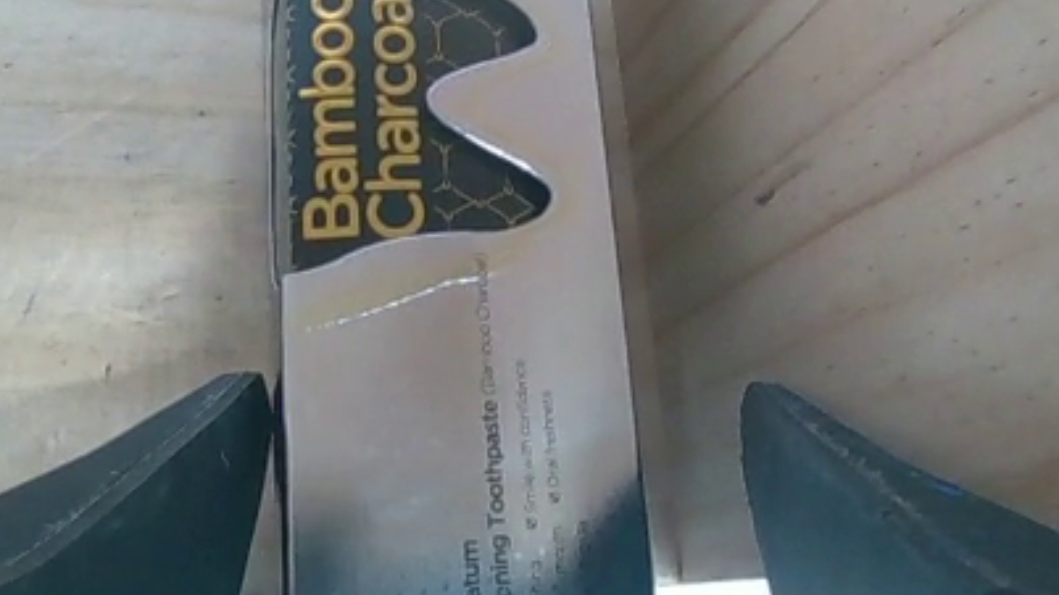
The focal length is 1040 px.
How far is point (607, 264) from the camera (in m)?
0.137
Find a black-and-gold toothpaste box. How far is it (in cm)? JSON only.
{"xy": [470, 572], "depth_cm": 11.9}
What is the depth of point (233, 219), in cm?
17.1
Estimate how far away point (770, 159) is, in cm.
15.3
